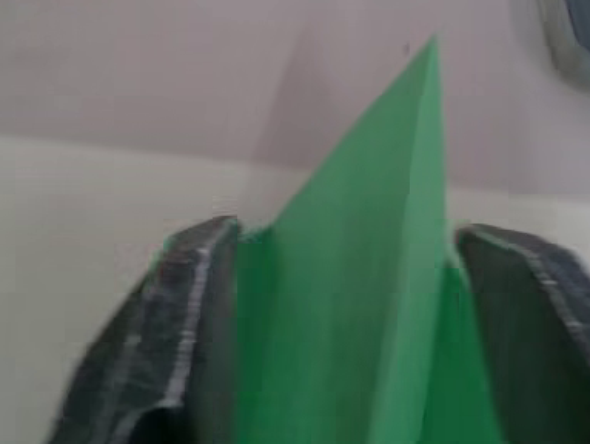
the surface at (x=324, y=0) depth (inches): 7.7
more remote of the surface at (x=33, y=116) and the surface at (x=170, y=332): surface at (x=33, y=116)
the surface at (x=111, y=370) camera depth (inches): 2.5
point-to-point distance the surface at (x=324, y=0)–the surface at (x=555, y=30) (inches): 3.3
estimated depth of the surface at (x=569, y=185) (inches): 6.9
